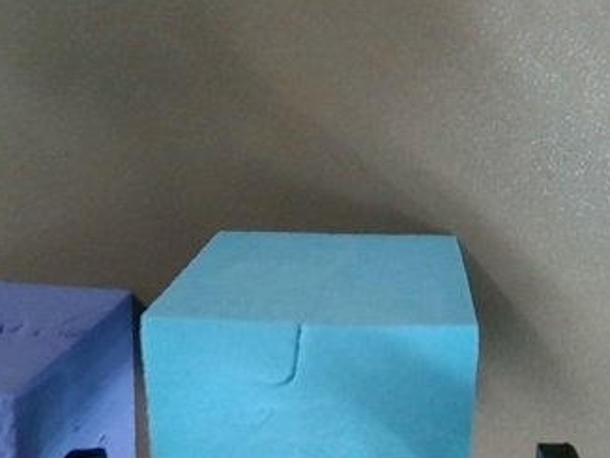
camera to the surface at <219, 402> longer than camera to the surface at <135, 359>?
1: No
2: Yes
1: No
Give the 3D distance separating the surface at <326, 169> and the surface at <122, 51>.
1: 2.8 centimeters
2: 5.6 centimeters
2: 5.6 centimeters
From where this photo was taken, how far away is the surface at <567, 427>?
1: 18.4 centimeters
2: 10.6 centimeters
1: 18.4 centimeters
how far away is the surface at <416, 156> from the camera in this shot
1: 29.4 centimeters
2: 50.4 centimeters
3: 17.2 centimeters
3: 17.2 centimeters
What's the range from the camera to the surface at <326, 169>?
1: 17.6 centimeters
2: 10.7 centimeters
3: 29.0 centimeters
1: 17.6 centimeters
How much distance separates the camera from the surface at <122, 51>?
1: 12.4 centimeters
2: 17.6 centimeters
2: 17.6 centimeters
